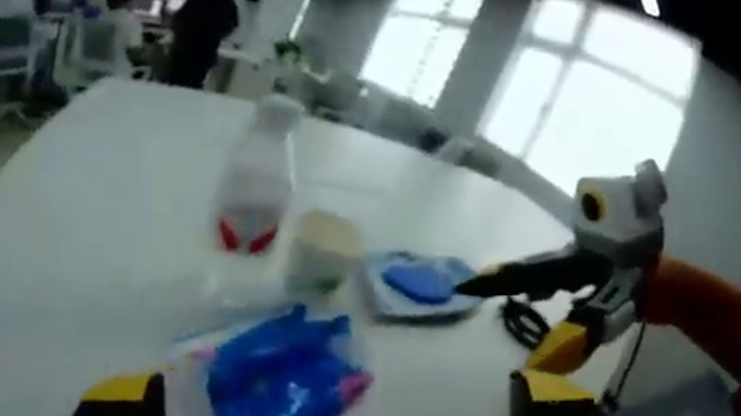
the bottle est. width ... 51 mm.
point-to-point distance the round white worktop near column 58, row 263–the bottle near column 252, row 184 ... 201 mm.
